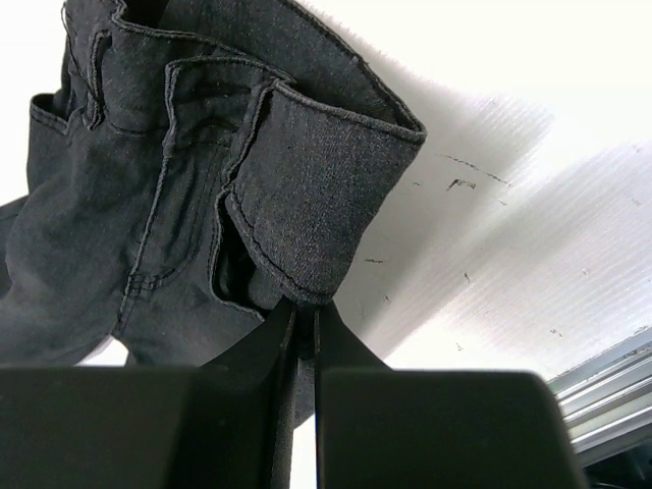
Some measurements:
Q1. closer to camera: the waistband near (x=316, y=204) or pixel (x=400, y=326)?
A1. waistband near (x=316, y=204)

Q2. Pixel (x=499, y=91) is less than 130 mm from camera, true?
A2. no

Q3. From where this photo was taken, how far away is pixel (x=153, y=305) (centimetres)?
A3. 28.7

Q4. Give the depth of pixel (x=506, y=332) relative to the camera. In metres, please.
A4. 0.236

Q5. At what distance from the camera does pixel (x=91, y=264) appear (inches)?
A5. 10.6

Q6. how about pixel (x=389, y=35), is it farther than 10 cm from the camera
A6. yes

